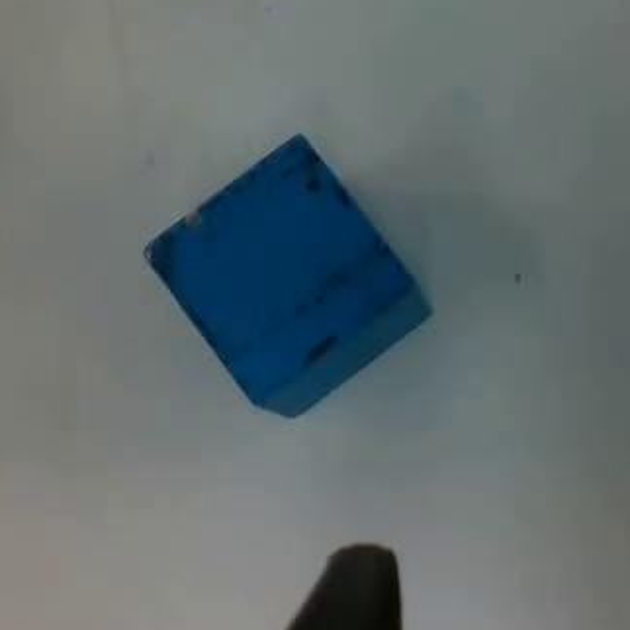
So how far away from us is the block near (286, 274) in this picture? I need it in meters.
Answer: about 0.288 m
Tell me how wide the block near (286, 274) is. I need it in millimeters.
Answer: about 48 mm
